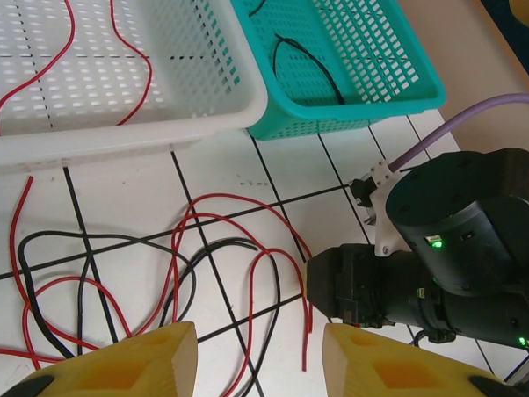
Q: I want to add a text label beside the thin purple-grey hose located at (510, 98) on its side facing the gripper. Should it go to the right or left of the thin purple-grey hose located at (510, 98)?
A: Left.
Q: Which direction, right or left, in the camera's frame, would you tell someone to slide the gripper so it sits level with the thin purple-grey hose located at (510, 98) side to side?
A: Right.
